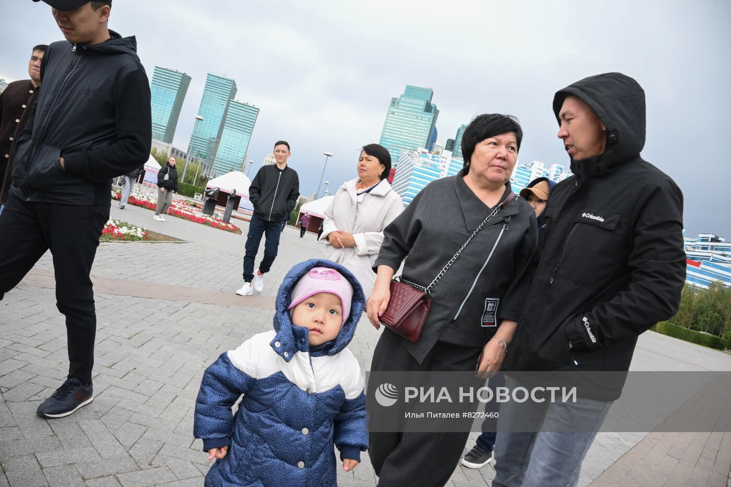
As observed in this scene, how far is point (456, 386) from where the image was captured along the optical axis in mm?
2430

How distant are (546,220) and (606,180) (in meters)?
0.34

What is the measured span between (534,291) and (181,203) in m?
28.9

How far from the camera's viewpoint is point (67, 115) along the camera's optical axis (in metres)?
2.58

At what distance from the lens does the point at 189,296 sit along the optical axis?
655cm

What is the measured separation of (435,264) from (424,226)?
0.70 ft

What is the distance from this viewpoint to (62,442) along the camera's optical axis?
2.48 metres

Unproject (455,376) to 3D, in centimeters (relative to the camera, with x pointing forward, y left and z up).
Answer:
(242, -44, -64)

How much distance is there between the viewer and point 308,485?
1.87 meters

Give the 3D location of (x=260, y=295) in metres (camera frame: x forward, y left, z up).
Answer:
(8.17, 1.71, -0.85)

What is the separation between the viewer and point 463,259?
7.87ft

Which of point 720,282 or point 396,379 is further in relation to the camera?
point 720,282

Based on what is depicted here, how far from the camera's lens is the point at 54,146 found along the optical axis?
2.59 meters

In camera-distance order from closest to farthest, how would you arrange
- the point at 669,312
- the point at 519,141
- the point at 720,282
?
the point at 669,312 → the point at 519,141 → the point at 720,282

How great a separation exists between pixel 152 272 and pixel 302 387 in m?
6.15

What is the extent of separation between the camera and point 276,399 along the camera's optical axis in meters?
1.88

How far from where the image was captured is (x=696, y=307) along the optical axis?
45344 mm

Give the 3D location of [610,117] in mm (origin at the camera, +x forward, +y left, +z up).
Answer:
(1965, -964, 497)

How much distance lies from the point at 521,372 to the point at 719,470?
179 inches

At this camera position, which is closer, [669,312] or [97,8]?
[669,312]

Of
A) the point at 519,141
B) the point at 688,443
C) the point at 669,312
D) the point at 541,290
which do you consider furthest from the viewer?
the point at 688,443

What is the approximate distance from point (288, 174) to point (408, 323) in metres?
5.60

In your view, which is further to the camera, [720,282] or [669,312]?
[720,282]
